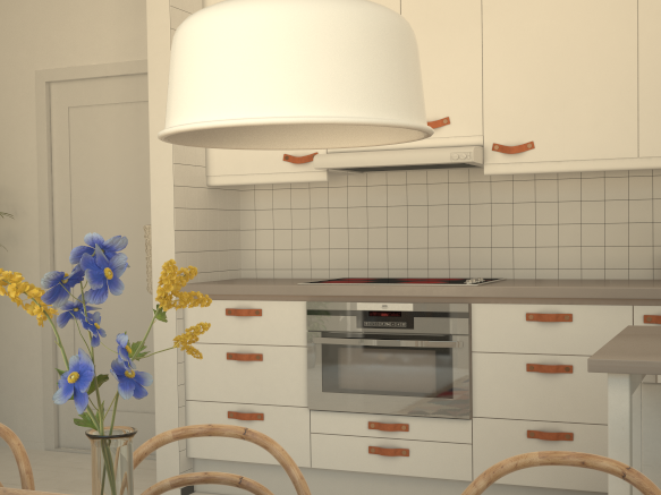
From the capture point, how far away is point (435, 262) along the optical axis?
4518 millimetres

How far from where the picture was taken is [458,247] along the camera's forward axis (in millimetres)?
4476

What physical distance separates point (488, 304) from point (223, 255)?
142 cm

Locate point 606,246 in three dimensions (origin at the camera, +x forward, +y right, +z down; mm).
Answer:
(4237, 1154, -4)

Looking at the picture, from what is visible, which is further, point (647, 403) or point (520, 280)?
point (520, 280)

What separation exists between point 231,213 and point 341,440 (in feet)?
4.24

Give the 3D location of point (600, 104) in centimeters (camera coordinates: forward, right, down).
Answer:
(391, 104, -55)

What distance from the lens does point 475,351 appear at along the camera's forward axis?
12.7 ft

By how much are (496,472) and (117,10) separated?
13.8 feet

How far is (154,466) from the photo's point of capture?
4.96 metres

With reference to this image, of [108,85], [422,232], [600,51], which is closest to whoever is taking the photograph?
[600,51]

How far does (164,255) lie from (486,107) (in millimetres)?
1500

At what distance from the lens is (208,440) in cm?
434

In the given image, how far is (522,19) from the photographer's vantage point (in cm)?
402

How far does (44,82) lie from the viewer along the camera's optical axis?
531 cm

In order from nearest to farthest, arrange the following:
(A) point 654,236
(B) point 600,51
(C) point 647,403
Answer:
(C) point 647,403 → (B) point 600,51 → (A) point 654,236

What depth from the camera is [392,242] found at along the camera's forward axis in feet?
15.1

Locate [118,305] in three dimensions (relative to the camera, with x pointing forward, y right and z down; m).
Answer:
(5.21, -1.10, 0.30)

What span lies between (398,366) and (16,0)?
2992 mm

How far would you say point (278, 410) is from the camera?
4.21 m

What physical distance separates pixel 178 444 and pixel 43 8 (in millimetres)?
2482

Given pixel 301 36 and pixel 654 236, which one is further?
pixel 654 236

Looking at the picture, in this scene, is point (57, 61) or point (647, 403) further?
point (57, 61)
